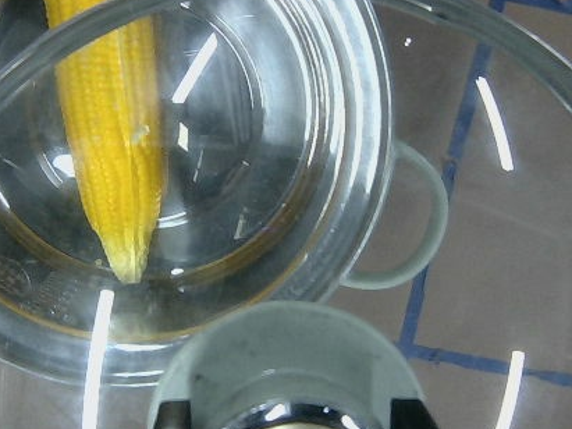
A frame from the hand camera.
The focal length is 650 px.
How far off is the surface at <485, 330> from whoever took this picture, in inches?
18 inches

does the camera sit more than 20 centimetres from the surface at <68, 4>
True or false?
true

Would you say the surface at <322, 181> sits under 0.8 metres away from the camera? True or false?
true

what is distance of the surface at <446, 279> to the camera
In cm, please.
44 centimetres

